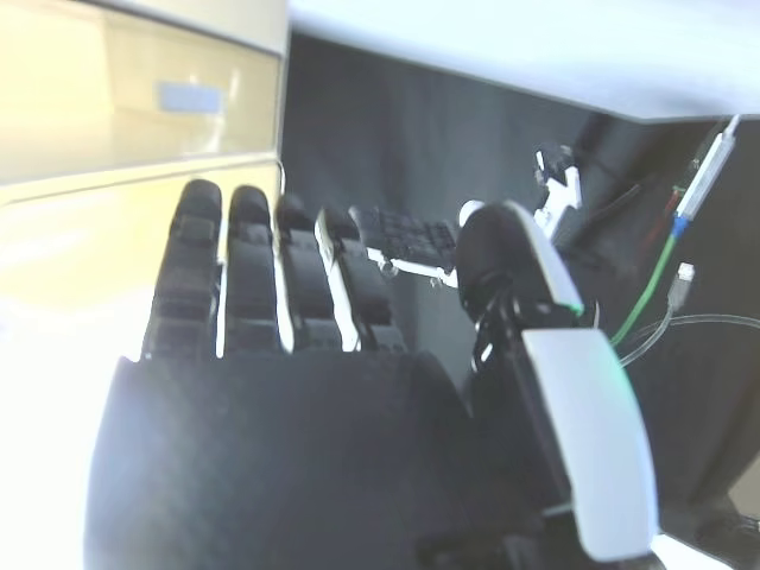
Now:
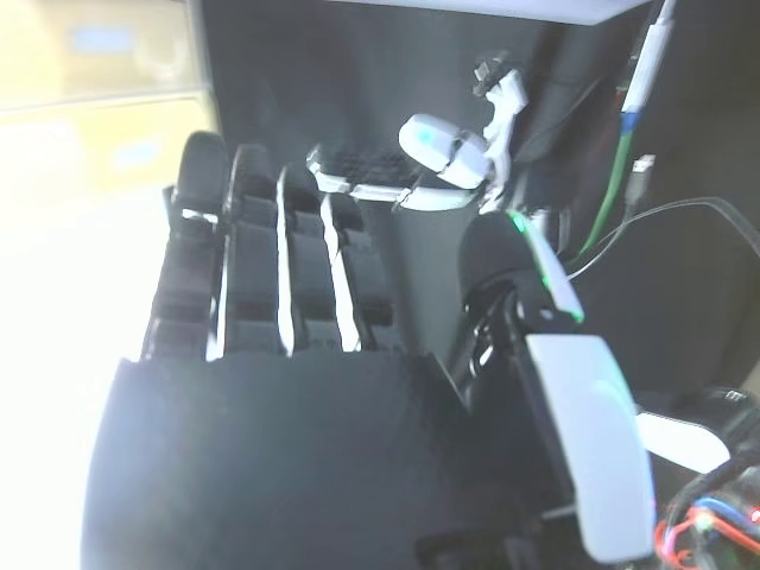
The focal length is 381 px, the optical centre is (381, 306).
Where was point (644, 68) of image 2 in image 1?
[705, 173]
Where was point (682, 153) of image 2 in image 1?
[705, 246]
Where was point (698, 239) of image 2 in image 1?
[710, 330]
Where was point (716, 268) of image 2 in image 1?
[723, 361]
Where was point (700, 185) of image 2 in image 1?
[718, 279]
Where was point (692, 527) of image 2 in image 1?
out of view
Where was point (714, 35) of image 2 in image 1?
[751, 139]
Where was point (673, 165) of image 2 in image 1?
[696, 256]
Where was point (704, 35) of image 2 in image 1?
[742, 138]
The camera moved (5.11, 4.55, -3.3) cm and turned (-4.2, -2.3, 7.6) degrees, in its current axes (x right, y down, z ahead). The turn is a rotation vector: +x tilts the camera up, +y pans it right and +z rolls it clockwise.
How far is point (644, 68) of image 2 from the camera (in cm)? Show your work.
In image 1: (705, 173)
Lens distortion: too large to triangulate
Estimated depth ≈ 38.3 cm
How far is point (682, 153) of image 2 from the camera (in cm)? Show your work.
In image 1: (705, 246)
Lens distortion: too large to triangulate
Estimated depth ≈ 68.8 cm
